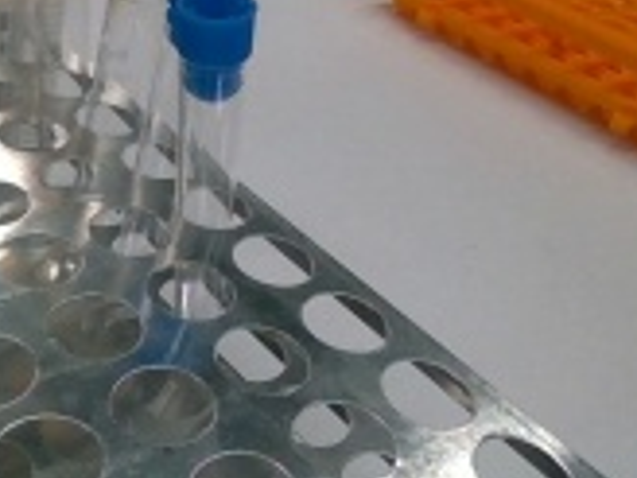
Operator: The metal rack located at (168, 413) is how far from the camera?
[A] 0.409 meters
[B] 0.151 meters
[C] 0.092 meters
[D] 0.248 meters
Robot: [B] 0.151 meters
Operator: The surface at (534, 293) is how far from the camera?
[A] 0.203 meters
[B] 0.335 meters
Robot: [B] 0.335 meters
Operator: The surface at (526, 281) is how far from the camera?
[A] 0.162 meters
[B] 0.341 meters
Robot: [B] 0.341 meters
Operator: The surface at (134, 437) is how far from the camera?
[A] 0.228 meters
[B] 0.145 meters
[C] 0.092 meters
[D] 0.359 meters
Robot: [B] 0.145 meters
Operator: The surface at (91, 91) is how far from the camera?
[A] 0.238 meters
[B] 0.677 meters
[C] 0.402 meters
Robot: [A] 0.238 meters
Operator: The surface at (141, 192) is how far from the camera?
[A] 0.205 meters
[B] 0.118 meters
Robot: [A] 0.205 meters
